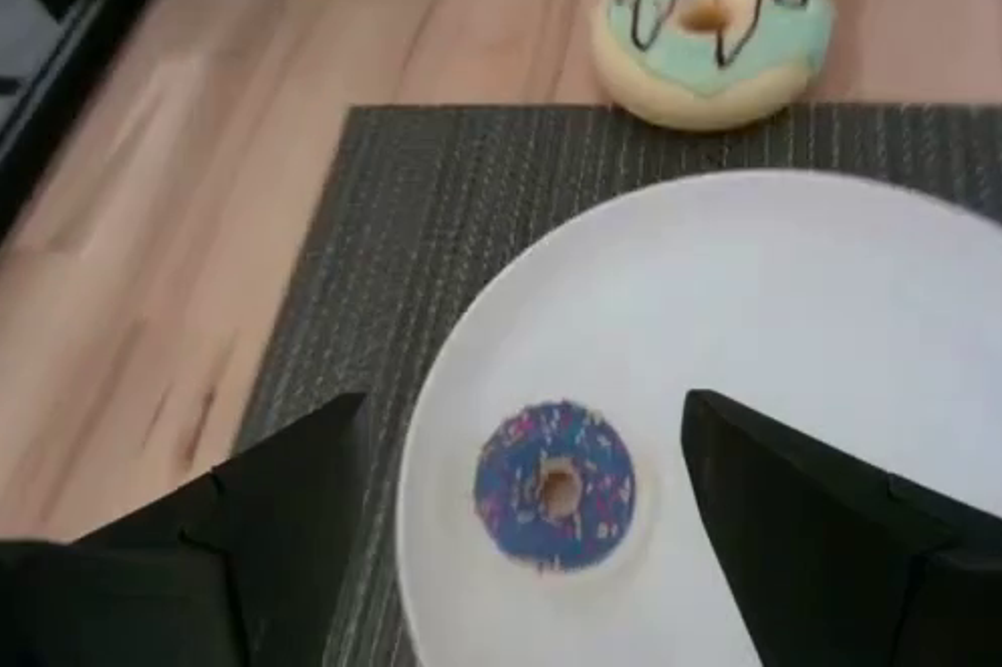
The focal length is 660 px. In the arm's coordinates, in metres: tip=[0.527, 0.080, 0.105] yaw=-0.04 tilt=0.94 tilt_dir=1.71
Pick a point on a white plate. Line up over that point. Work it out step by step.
White plate: at (952, 345)
Spot straight below the gripper: (576, 531)
Offset right in the image ≈ 0.109 m
Offset up in the image ≈ 0.047 m
Image right, in the arm's axes = (cos(yaw), sin(yaw)) = (cos(-0.04), sin(-0.04)) = (0.999, -0.040)
Image up, in the arm's axes = (-sin(yaw), cos(yaw)) = (0.040, 0.999)
Move = offset right · image right + offset up · image up = 0.109 · (0.999, -0.040) + 0.047 · (0.040, 0.999) = (0.111, 0.043) m
New position = tip + move = (0.527, 0.080) + (0.111, 0.043) = (0.638, 0.123) m
Distance to move = √(0.111² + 0.043²) = 0.119 m
Lined up before the move (within 0.02 m)? 0.119 ≥ 0.02, so no
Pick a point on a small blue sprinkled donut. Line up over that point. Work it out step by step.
Small blue sprinkled donut: at (553, 486)
Spot straight below the gripper: (576, 531)
Offset right in the image ≈ -0.005 m
Offset up in the image ≈ 0.012 m
Image right, in the arm's axes = (cos(yaw), sin(yaw)) = (cos(-0.04), sin(-0.04)) = (0.999, -0.040)
Image up, in the arm's axes = (-sin(yaw), cos(yaw)) = (0.040, 0.999)
Move = offset right · image right + offset up · image up = -0.005 · (0.999, -0.040) + 0.012 · (0.040, 0.999) = (-0.005, 0.012) m
New position = tip + move = (0.527, 0.080) + (-0.005, 0.012) = (0.522, 0.092) m
Distance to move = √((-0.005)² + 0.012²) = 0.013 m
Lined up before the move (within 0.02 m)? 0.013 < 0.02, so yes
